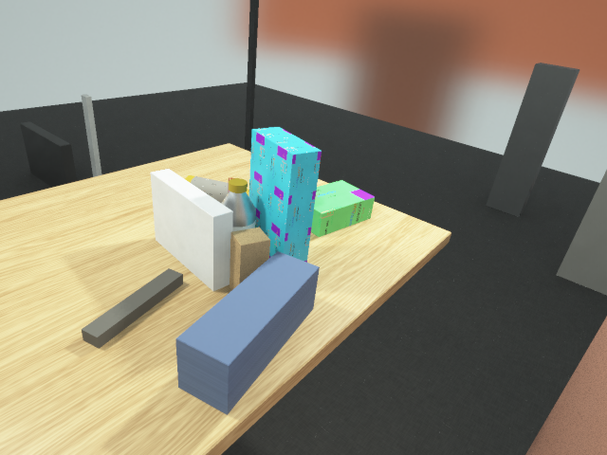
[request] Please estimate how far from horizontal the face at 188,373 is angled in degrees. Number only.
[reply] 90
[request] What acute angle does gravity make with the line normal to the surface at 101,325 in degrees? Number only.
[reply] 0
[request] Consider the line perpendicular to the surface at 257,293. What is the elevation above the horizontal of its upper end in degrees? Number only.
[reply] 90
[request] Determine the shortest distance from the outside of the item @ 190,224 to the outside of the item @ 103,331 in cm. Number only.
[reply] 2.8
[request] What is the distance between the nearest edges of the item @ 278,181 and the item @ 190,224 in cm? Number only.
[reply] 6.7
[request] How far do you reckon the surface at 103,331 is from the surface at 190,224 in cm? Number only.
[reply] 20.4
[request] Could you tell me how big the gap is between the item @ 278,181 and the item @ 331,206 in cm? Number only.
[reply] 10.9
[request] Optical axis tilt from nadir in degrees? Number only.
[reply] 61
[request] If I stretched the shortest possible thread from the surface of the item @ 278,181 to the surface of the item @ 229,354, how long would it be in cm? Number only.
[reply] 1.4
